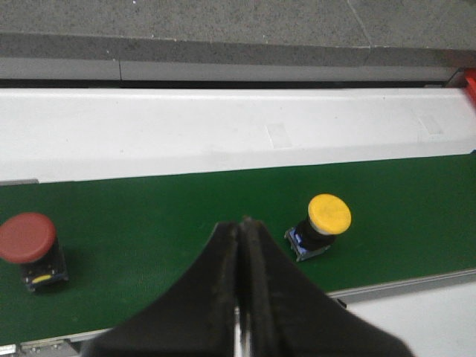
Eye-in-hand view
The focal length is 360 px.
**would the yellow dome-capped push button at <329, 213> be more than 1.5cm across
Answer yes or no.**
Yes.

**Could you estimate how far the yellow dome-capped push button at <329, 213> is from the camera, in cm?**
30.7cm.

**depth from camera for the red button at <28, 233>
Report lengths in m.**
0.260m.

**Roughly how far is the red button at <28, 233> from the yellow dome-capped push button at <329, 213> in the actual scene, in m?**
0.230m.

